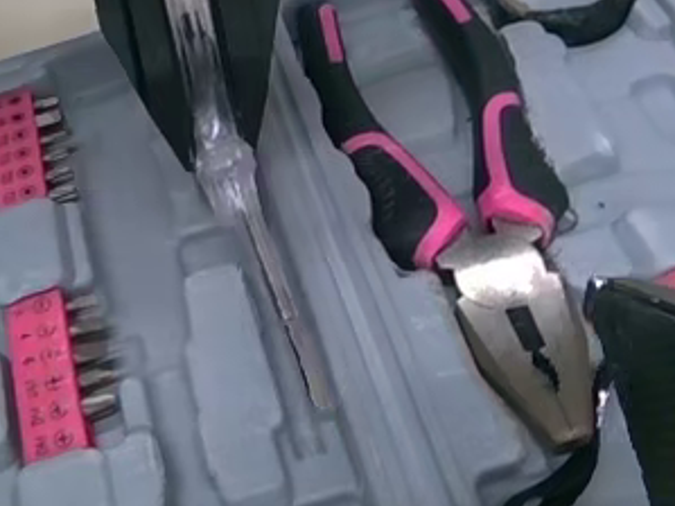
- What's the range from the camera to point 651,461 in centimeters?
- 9.6 cm.
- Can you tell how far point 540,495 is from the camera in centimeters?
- 20.3 cm.
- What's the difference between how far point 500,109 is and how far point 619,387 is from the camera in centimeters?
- 14.6 cm.
